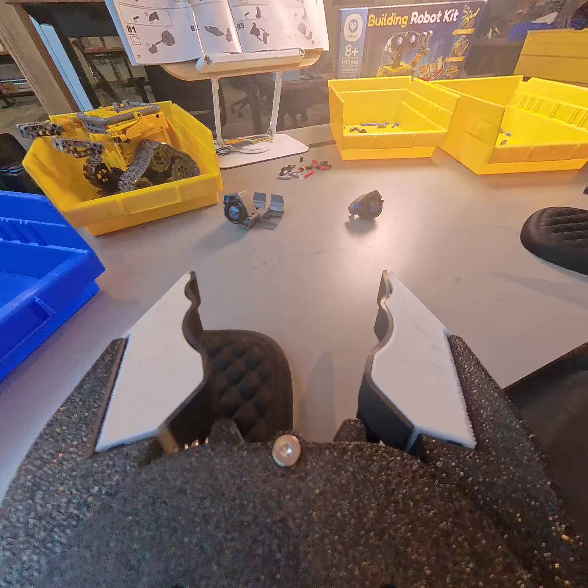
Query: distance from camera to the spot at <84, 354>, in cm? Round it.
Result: Estimated at 22 cm.
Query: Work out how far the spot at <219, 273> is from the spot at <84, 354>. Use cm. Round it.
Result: ~15 cm
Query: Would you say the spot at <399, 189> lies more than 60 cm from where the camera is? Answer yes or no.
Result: no
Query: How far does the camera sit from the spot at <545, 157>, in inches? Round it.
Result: Its depth is about 16 in.
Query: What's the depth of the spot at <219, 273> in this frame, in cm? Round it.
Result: Close to 29 cm.
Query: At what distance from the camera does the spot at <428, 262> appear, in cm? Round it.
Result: The camera is 29 cm from the spot at <428, 262>.
